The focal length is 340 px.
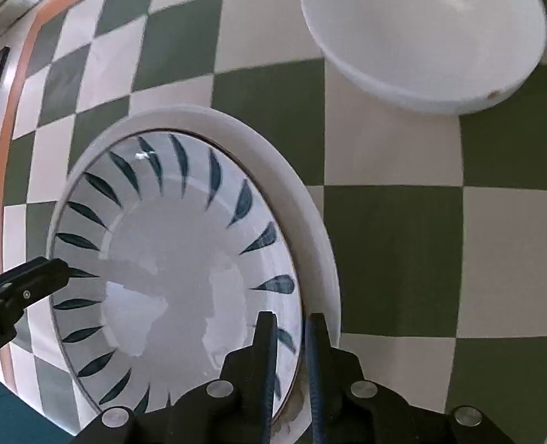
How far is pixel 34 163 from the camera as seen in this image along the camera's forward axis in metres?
0.277

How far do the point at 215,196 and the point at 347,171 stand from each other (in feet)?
0.228

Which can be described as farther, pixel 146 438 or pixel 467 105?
pixel 467 105

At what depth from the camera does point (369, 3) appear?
5.46 inches

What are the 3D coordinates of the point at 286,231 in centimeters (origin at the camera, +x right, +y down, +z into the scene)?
(0.5, 0.4, 12.9)

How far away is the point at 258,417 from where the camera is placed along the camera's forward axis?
2.76 inches

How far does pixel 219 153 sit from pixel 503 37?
146 mm

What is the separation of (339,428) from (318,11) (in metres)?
0.154

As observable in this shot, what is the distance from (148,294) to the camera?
173mm

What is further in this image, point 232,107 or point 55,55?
point 55,55

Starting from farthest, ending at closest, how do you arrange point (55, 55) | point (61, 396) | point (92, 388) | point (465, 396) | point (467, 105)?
point (55, 55) > point (61, 396) > point (92, 388) > point (465, 396) > point (467, 105)

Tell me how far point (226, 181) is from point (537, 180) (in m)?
0.157

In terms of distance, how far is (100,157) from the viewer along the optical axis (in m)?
0.167

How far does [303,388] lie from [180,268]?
81mm

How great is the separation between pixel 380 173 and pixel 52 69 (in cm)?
34.5

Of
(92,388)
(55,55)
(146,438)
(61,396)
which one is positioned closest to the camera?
(146,438)

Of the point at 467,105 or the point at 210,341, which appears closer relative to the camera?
the point at 467,105

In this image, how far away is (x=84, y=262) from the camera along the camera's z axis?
0.612ft

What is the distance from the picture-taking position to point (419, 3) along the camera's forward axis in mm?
140

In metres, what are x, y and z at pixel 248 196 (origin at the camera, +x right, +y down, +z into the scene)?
(-0.010, -0.010, 0.140)

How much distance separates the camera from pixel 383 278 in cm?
16.5

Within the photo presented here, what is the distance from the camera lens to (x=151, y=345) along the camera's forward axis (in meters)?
0.171

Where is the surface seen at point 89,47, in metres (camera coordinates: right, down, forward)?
(-0.177, -0.167, 0.260)
